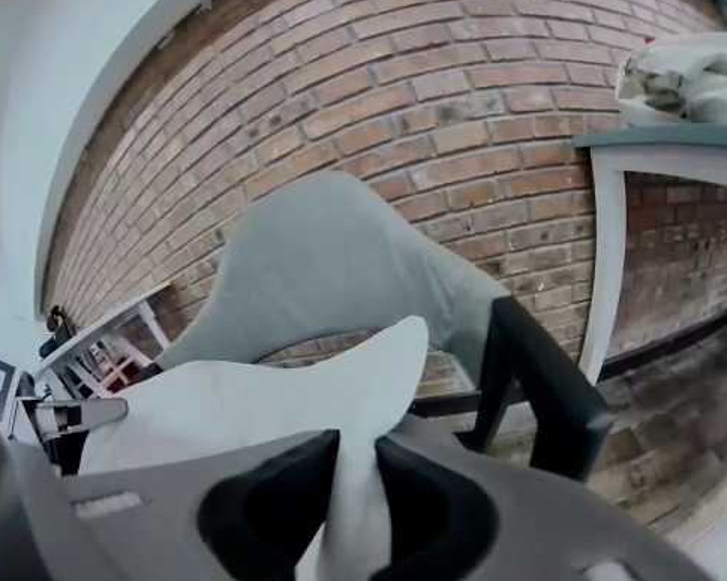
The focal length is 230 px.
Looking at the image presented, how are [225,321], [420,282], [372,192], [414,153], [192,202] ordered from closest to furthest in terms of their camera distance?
[420,282] < [372,192] < [225,321] < [414,153] < [192,202]

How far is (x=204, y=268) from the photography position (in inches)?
24.04

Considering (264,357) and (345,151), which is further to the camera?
(345,151)

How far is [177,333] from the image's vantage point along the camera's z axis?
29.44 inches

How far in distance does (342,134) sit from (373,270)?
335mm

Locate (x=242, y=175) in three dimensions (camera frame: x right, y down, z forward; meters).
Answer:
(-0.291, -0.290, 0.494)

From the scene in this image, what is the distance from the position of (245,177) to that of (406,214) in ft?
1.300

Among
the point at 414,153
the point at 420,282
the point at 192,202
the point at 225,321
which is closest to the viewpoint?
the point at 420,282

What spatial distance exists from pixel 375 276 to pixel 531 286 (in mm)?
443

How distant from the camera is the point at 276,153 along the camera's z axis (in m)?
0.467

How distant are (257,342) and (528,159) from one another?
26.13 inches

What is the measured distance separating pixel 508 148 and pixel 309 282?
0.484 meters

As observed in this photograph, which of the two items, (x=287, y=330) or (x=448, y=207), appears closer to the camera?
(x=287, y=330)

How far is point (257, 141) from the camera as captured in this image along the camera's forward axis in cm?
45.9

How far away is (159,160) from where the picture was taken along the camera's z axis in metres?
0.489

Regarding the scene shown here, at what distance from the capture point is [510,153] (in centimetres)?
40.5

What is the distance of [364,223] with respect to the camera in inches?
11.88

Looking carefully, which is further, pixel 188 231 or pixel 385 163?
pixel 188 231

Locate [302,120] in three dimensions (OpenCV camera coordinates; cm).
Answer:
(-12.6, -37.5, 43.4)

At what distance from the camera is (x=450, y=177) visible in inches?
17.55

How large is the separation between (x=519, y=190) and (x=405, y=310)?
395 millimetres

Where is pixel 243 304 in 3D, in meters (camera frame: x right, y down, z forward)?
(-0.213, 0.022, 0.372)

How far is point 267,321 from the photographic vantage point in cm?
38.4
